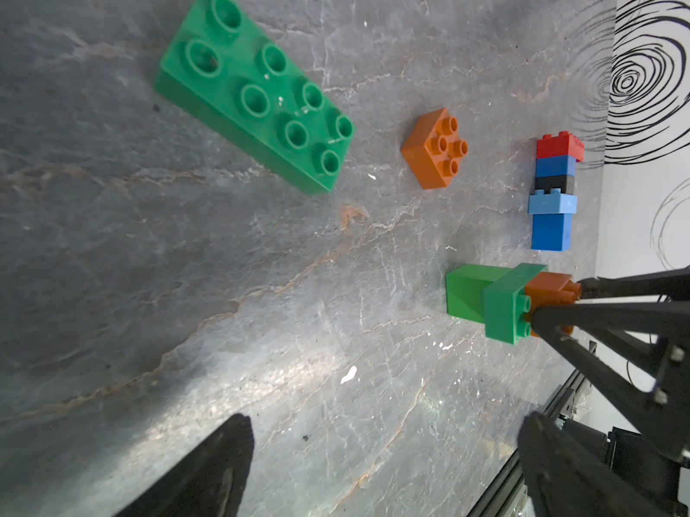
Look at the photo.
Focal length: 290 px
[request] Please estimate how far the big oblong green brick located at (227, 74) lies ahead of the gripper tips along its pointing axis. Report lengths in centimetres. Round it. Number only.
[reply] 4
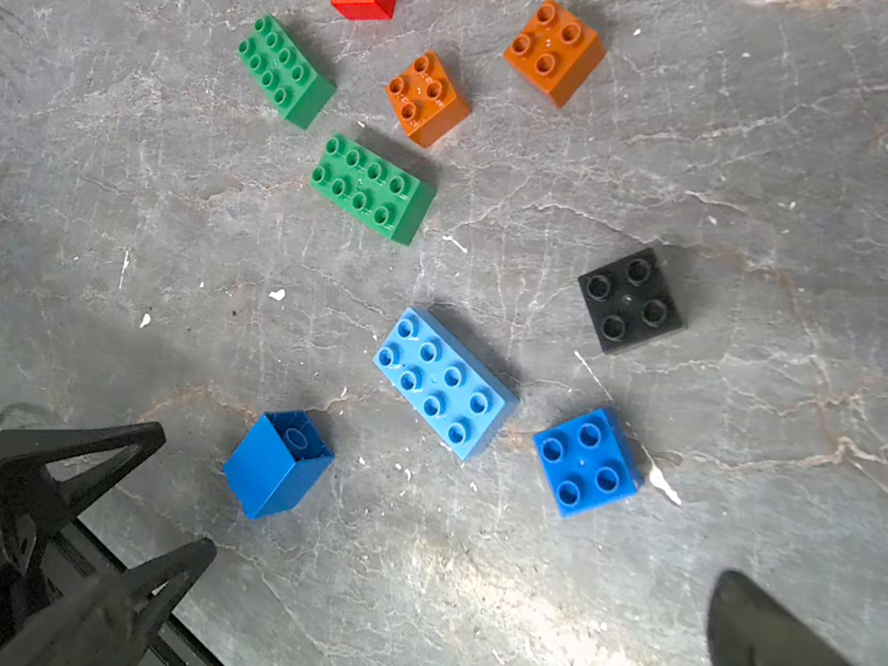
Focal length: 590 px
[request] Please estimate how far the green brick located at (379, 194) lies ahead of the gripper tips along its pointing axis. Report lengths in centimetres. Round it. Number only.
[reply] 22
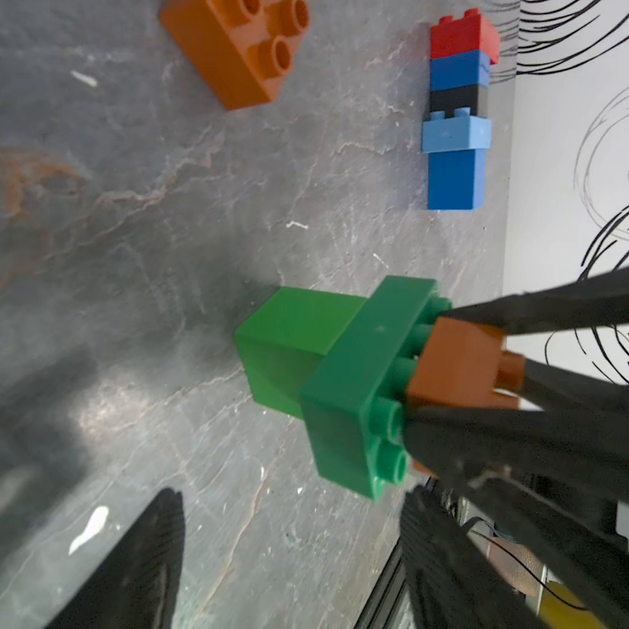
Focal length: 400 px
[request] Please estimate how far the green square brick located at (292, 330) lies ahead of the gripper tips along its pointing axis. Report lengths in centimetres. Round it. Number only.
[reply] 5
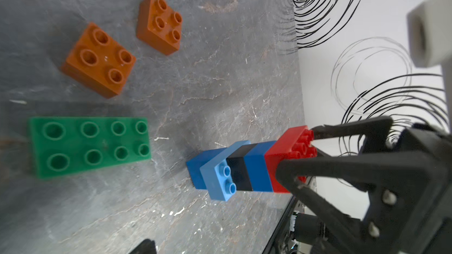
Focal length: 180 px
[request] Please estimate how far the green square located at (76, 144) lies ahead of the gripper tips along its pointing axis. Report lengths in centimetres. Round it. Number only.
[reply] 3
